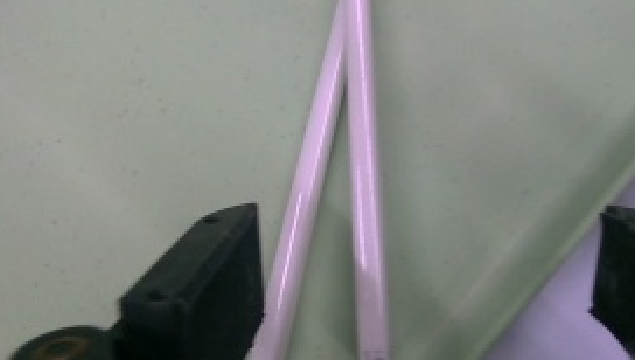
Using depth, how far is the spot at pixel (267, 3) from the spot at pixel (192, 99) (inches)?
roughly 1.2 in
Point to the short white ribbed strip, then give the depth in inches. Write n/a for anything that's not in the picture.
n/a
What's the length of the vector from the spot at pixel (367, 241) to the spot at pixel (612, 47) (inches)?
roughly 3.2 in
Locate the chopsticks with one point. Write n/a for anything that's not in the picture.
(360, 218)
